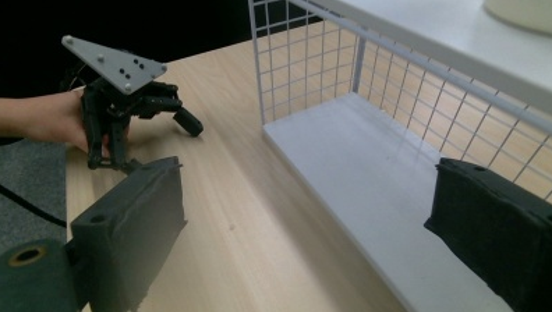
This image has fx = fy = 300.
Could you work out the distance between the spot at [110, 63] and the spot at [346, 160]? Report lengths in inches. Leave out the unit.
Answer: 10.5
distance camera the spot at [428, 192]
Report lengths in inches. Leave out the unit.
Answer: 12.2
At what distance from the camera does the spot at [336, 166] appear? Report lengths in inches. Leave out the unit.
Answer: 13.5
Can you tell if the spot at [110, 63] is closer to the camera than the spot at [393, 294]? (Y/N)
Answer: N
